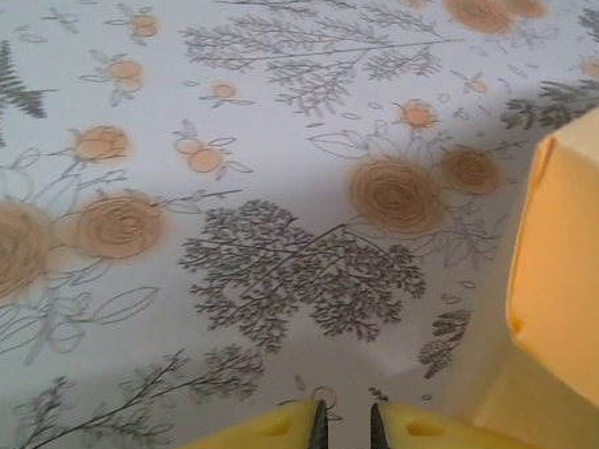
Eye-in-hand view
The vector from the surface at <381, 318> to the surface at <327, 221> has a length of 1.7 inches.
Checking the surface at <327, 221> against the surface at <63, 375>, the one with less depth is the surface at <63, 375>.
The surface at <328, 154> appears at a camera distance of 8.6 inches.
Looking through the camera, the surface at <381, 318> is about 7.0 inches away.
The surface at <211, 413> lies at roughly 5.9 inches from the camera.
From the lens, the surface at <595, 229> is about 3.5 inches away.
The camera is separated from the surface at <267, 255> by 7.3 inches.
